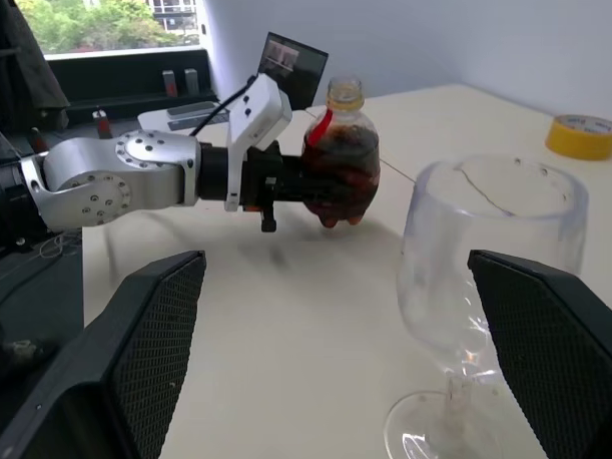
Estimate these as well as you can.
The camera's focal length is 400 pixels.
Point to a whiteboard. I can't find the whiteboard in this picture.
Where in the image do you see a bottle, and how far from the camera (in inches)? (344, 155), 14 inches
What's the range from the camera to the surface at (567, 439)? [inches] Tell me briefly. The camera sees the surface at (567, 439) at a depth of 3 inches.
